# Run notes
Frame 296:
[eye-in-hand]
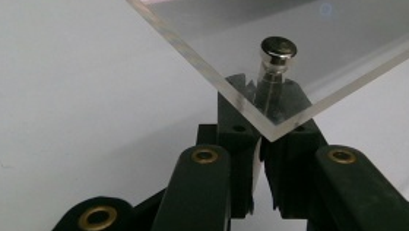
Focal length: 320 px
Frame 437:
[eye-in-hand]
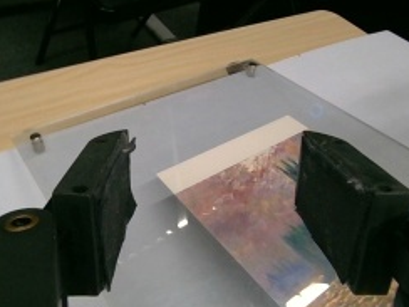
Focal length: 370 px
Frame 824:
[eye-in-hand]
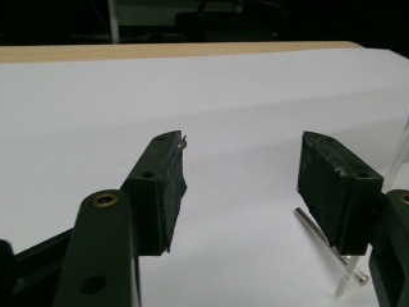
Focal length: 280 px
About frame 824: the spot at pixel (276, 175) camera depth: 25.7 centimeters
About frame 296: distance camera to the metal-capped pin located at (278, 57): 8.5 centimeters
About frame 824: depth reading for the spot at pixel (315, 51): 51.2 centimeters
